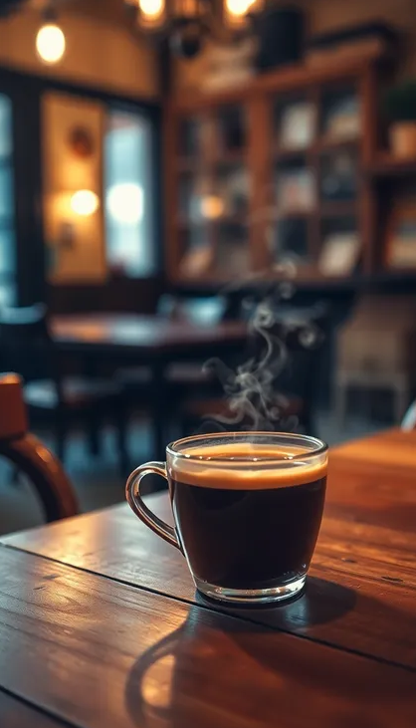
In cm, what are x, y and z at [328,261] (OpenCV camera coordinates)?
(91, -77, 592)

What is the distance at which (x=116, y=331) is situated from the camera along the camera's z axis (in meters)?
3.75

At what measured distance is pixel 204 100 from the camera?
6.52 metres

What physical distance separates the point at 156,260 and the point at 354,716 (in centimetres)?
672

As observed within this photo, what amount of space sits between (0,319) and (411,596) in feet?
11.1

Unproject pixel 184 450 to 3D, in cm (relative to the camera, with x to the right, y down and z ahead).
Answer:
(-2, 7, 60)

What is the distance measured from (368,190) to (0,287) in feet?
9.20

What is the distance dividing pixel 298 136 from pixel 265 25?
2.93ft

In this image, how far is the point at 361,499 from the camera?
0.83 meters

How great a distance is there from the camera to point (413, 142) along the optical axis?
5.31m

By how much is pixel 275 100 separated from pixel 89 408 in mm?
3493

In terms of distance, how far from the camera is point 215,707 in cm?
41

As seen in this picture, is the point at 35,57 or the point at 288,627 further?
the point at 35,57

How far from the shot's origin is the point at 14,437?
1.00 meters

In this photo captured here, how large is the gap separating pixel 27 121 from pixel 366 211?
2.57 meters

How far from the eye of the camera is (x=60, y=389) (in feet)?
12.0

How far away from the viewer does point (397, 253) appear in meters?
5.66

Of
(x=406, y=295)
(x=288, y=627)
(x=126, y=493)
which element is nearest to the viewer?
(x=288, y=627)

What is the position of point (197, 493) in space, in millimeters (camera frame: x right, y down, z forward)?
(-7, 90, 551)

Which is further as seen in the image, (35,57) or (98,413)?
(35,57)

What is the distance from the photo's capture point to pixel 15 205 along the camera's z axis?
580 cm

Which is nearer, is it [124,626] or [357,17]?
[124,626]

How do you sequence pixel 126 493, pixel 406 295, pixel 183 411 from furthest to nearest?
pixel 406 295 > pixel 183 411 > pixel 126 493
